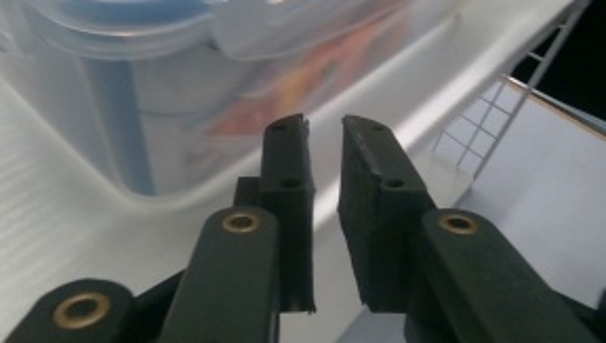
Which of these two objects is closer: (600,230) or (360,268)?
(360,268)

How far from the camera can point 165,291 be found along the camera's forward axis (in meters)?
0.075

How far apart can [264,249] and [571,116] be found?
540 mm

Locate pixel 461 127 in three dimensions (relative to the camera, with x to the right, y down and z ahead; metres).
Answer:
(0.163, -0.046, 0.472)

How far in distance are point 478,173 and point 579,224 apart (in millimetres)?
98

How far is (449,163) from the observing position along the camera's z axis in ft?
1.375

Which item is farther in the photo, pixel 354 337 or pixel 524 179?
pixel 524 179

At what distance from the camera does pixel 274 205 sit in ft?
0.285

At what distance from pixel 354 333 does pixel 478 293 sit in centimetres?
27.6

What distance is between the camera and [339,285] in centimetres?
32.6

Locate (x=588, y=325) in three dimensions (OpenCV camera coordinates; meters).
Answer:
(0.041, 0.022, 0.066)

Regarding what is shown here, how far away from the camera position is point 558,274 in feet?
1.224

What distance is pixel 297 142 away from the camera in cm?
10.7

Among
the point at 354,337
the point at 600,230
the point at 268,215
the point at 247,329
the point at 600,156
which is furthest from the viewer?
the point at 600,156

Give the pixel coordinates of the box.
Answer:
(165, 22)

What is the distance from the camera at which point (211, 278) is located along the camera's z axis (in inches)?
2.52

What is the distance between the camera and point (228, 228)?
3.05 inches

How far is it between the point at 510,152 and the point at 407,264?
418 millimetres
